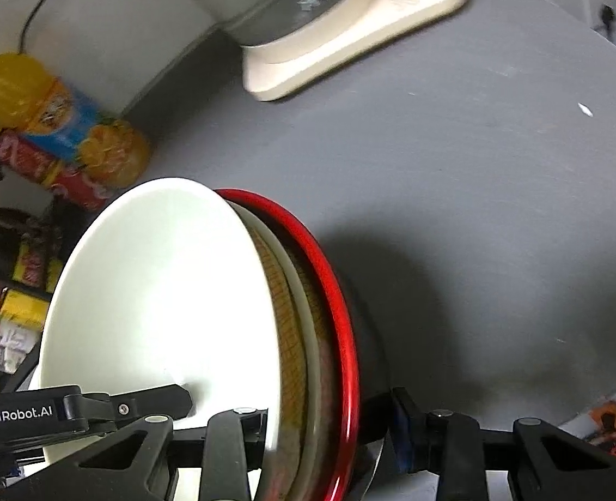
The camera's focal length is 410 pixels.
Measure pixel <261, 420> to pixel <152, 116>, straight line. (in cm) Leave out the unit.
48.2
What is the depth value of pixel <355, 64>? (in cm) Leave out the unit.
33.0
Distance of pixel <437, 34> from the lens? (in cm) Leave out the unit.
29.7
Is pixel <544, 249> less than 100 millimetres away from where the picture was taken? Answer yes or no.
No
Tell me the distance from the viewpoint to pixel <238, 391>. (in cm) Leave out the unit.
17.1
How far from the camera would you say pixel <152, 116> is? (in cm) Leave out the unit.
48.0
